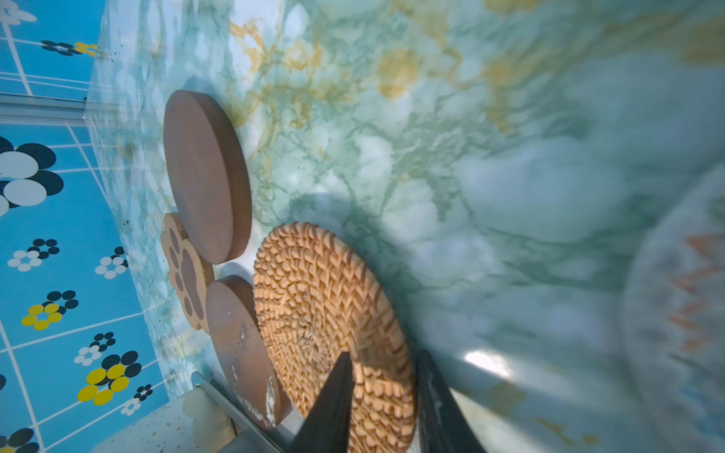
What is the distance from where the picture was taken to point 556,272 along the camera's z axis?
0.06 meters

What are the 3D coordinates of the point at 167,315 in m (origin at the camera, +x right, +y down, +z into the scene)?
(-0.327, 0.136, 0.383)

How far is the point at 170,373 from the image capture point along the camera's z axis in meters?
0.48

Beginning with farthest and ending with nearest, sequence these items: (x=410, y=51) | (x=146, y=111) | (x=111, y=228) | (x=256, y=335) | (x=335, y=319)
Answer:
(x=111, y=228) → (x=146, y=111) → (x=256, y=335) → (x=335, y=319) → (x=410, y=51)

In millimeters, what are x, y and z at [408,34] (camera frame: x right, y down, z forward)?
(7, -51, 75)

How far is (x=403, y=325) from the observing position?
9.8cm

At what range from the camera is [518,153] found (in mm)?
64

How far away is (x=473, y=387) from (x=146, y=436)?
0.32m

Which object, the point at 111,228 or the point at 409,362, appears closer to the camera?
the point at 409,362

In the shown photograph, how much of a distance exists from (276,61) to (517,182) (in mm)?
111

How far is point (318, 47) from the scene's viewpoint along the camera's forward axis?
97mm

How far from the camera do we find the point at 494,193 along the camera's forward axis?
69 mm

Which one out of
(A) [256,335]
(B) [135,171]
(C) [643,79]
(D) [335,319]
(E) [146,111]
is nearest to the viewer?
(C) [643,79]

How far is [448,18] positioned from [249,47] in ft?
0.34

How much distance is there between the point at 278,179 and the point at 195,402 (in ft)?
0.92

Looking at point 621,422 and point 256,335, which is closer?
point 621,422

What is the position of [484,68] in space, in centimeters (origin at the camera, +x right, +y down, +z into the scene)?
(2.6, -3.6, 6.5)

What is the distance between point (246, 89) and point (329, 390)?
0.14m

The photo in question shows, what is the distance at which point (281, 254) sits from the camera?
0.12 meters

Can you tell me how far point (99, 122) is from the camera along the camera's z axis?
39.2 centimetres

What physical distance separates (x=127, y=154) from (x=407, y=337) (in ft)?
1.39

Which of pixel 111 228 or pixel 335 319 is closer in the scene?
pixel 335 319

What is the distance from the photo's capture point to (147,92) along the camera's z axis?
0.23 m
